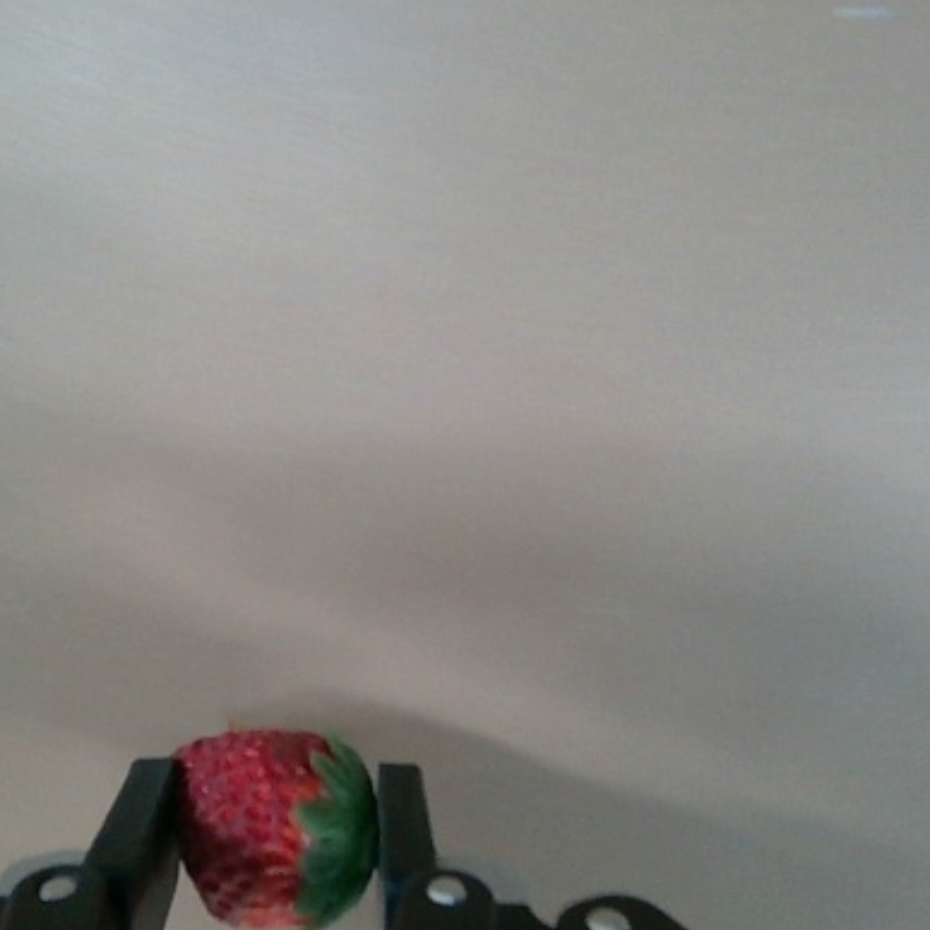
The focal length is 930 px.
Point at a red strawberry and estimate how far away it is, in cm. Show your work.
Pixel: (279, 818)
Edges: (276, 731), (276, 926)
Span in pixels = 926 - 731 = 195 px
Physical span ≈ 2.9 cm
Distance from the camera = focal length * physical span / span in pixels = 930 * 2.9 / 195 = 13.8 cm
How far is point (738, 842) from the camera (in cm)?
18.7
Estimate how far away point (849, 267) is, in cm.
16.7
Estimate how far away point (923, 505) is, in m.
0.172
